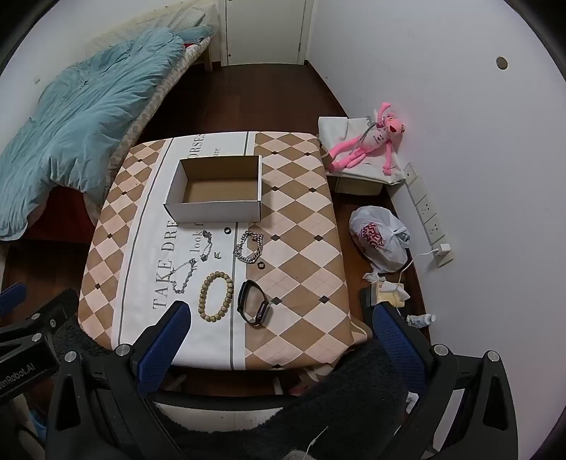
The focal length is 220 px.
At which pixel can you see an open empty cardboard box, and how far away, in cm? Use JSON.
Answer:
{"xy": [215, 189], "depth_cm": 45.3}

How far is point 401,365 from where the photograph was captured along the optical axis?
0.240ft

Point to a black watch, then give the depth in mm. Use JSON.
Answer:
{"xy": [253, 303], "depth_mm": 357}

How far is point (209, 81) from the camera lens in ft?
5.188

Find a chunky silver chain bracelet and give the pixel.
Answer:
[248,247]

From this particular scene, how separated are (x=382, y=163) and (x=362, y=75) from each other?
597mm

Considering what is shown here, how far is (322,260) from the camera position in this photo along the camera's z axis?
1.309 ft

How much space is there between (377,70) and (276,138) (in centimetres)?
80.9

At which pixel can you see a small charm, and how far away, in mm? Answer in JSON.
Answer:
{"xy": [217, 254], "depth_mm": 389}

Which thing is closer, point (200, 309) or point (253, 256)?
point (200, 309)

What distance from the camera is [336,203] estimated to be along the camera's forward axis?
1.006 meters

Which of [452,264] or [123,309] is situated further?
[452,264]

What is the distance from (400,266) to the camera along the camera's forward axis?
0.805 m

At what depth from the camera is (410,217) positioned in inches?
31.66

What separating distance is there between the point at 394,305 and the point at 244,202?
0.692m

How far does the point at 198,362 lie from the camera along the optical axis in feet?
1.002

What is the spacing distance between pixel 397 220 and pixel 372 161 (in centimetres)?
30.3

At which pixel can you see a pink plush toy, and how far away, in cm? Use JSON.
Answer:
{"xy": [368, 142], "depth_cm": 84.8}

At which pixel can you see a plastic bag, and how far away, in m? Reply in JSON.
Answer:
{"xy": [378, 241], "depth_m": 0.733}

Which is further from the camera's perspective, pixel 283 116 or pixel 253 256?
pixel 283 116

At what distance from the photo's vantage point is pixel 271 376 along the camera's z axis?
657mm

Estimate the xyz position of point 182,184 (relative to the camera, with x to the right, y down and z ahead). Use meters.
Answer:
(-0.214, -0.121, 0.426)

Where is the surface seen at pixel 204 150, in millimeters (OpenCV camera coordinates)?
(-198, -233, 512)
